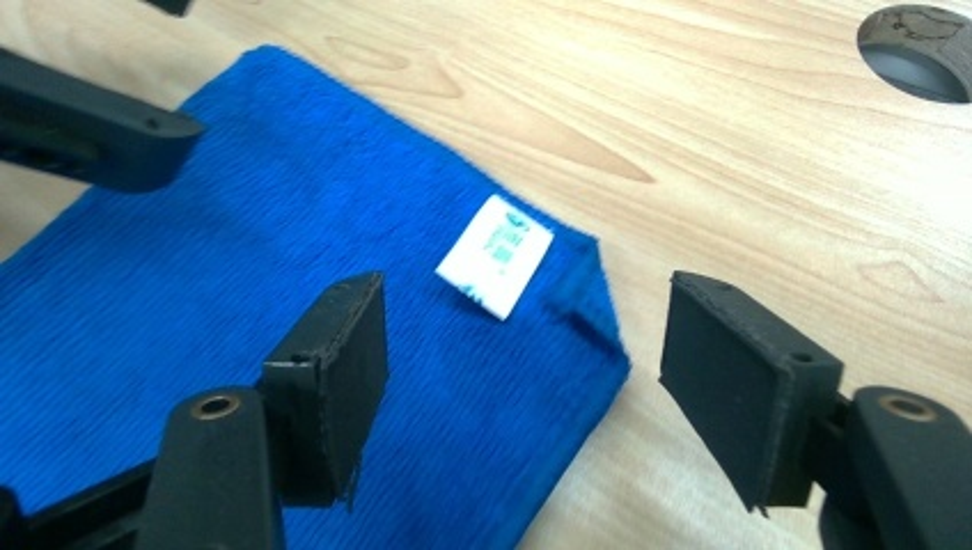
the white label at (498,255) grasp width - 0.020m
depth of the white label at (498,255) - 0.127m
